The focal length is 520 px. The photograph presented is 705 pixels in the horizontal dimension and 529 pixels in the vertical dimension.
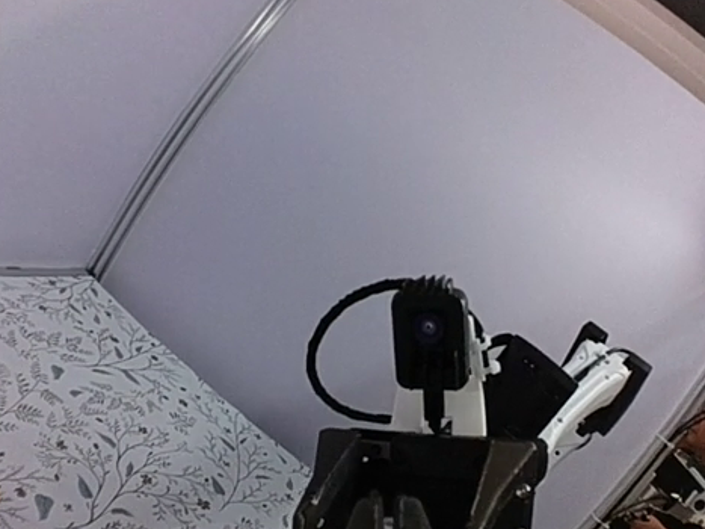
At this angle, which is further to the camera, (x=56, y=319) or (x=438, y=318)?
(x=56, y=319)

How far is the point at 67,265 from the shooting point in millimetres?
856

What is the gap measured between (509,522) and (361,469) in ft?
0.269

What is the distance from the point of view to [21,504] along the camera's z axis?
1.211 feet

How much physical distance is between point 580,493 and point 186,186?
89.5cm

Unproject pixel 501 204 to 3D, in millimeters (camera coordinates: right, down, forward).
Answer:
(243, -97, 811)

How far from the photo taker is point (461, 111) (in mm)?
827

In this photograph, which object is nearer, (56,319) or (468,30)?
(56,319)

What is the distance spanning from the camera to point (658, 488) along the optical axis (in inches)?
29.24

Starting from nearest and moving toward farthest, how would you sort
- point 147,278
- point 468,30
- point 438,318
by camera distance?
point 438,318
point 468,30
point 147,278

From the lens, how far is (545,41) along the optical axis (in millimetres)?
802

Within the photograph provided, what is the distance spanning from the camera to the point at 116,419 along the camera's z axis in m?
0.584

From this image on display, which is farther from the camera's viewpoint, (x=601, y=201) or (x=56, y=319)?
(x=601, y=201)

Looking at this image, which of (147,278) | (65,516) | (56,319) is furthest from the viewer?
(147,278)

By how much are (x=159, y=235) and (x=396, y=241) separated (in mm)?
442

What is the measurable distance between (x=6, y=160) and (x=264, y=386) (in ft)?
1.798

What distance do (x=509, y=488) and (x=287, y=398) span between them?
0.703 meters

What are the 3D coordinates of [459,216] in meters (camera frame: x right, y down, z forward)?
(0.174, -0.077, 0.823)

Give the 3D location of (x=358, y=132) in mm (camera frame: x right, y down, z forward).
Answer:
(9, -225, 859)

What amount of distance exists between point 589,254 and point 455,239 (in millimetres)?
226

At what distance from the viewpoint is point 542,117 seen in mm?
801

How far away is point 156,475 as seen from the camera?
54.4 centimetres

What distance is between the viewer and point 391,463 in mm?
246
